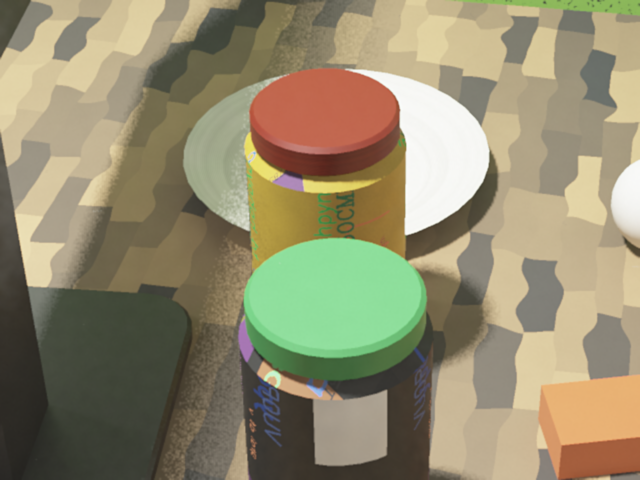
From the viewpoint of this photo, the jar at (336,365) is 56.4 cm away.
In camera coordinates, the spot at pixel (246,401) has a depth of 60.5 cm.
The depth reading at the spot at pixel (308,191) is 67.3 cm.
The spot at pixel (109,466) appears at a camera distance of 68.6 cm.
